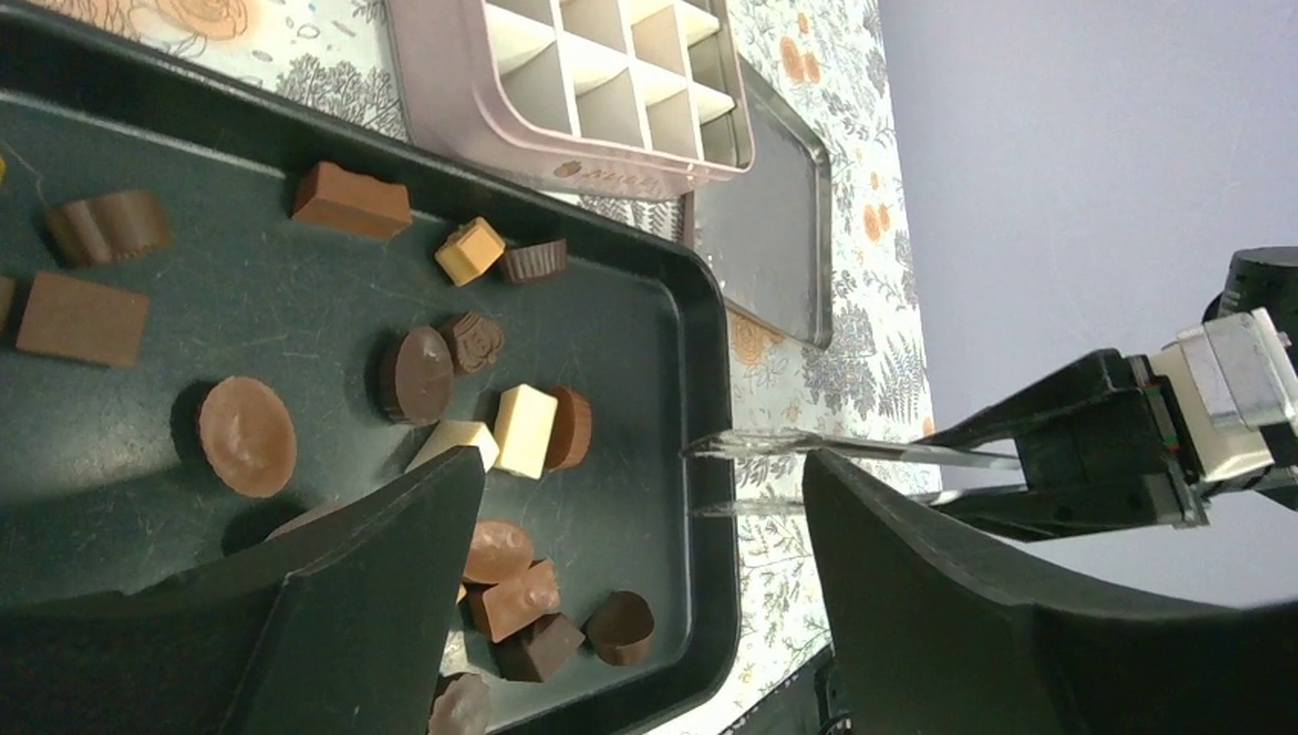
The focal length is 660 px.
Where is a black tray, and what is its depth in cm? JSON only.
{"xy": [282, 294], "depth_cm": 22.4}
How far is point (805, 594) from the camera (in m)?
0.475
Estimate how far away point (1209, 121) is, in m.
0.627
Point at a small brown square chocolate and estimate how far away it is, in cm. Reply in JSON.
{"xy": [83, 317], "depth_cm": 16.9}
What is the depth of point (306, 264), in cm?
23.1
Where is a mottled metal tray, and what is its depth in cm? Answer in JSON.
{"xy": [755, 221], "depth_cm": 47.2}
